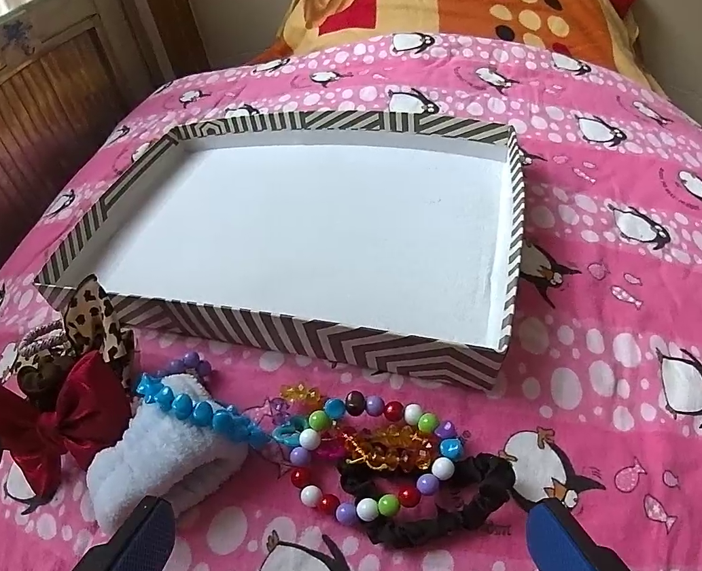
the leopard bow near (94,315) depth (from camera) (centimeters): 20
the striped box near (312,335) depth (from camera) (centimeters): 20
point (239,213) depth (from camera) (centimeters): 32
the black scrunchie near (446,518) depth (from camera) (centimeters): 15
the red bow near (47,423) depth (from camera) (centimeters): 17
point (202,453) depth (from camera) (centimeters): 16
